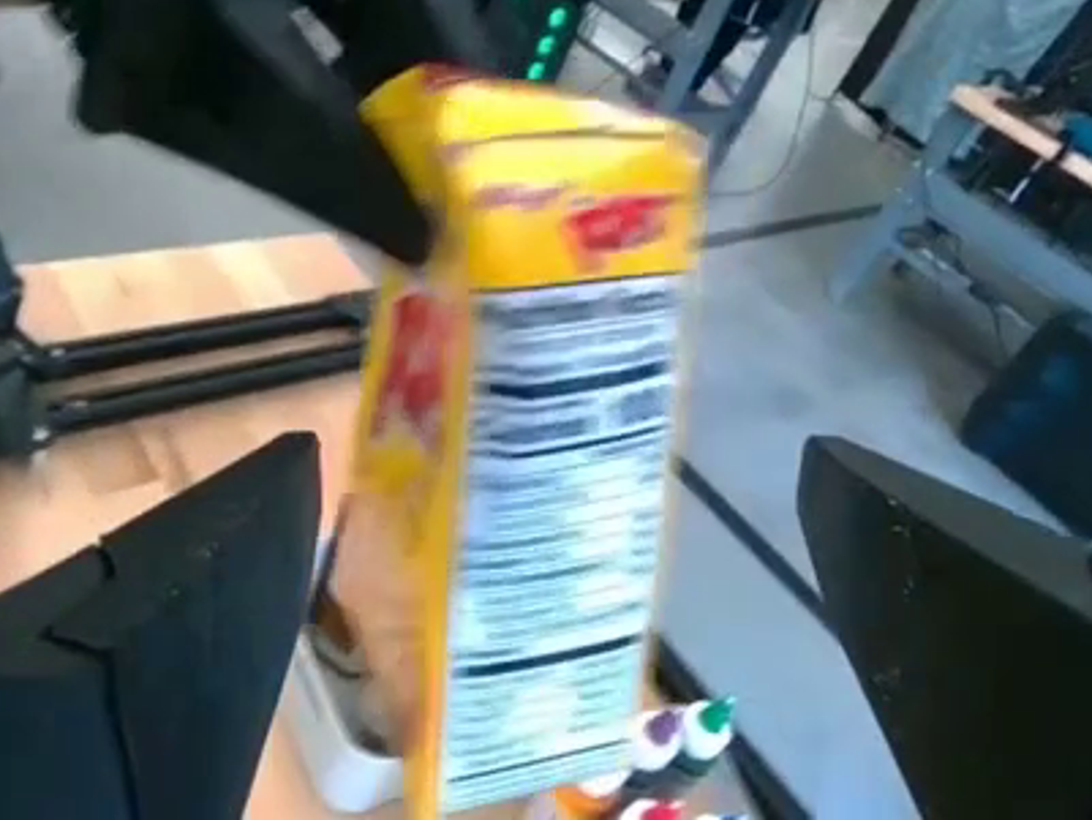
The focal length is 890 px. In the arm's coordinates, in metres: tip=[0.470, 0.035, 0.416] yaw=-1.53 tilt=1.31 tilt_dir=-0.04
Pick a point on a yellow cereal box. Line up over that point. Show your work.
Yellow cereal box: pixel (499, 535)
Spot straight below the gripper: (463, 687)
Error right in the image: about 0.000 m
Error up in the image: about 0.013 m
Image right, in the arm's axes = (cos(yaw), sin(yaw)) = (cos(-1.53), sin(-1.53)) = (0.041, -0.999)
Image up, in the arm's axes = (-sin(yaw), cos(yaw)) = (0.999, 0.041)
Move = error right * image right + error up * image up = 0.000 * (0.041, -0.999) + 0.013 * (0.999, 0.041) = (0.013, 0.001) m
New position = tip + move = (0.470, 0.035) + (0.013, 0.001) = (0.483, 0.036) m
Length of the move = sqrt(0.013^2 + 0.001^2) = 0.013 m
Lined up already (within 0.02 m)? 0.013 < 0.02, so yes
